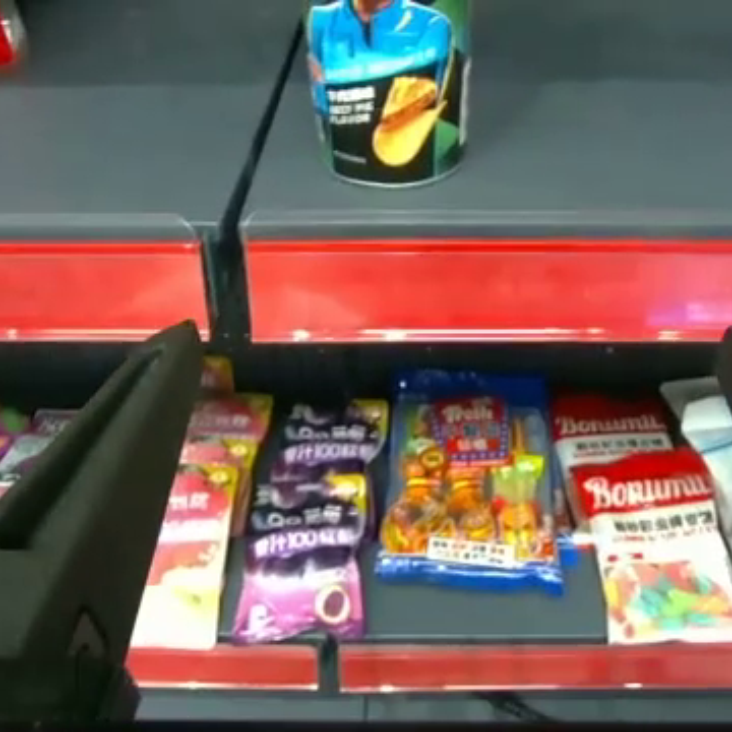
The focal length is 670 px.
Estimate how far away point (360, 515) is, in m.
0.61
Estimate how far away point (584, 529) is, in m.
0.60
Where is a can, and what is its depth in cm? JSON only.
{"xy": [385, 43], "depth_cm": 23.7}
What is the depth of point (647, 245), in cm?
25.0
